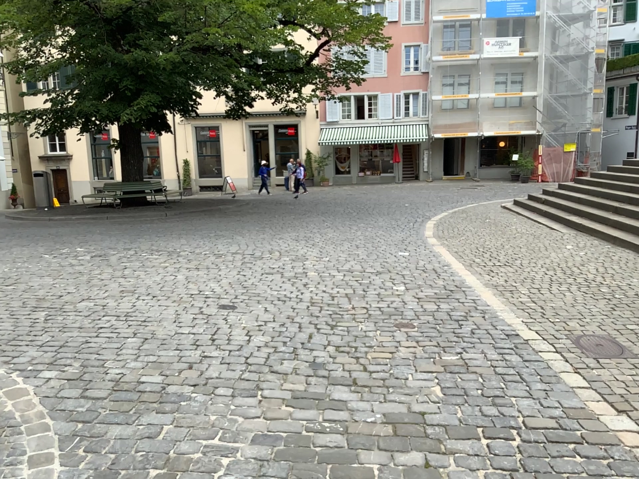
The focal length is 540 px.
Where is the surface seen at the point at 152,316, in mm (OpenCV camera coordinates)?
(-1480, 705, 4891)

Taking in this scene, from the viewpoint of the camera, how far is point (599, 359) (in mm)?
3947

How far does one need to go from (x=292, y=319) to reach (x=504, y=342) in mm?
1820

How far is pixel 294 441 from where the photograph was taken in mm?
2783

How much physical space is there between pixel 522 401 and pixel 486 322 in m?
1.61

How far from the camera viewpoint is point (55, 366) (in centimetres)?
376

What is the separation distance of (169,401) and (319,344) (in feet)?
4.58

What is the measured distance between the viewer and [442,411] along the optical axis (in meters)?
3.13

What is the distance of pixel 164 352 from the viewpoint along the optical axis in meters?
4.02

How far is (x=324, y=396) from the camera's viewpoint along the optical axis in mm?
3330

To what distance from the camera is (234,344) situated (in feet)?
13.8

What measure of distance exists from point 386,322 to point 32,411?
289 centimetres

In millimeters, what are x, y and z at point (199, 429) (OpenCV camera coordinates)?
(-618, 1022, 2887)

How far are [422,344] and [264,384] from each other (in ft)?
4.65

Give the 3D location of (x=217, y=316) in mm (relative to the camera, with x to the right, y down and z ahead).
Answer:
(-889, 707, 4902)

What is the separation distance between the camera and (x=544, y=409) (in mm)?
3168

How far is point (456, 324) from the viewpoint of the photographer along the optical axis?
4773 millimetres
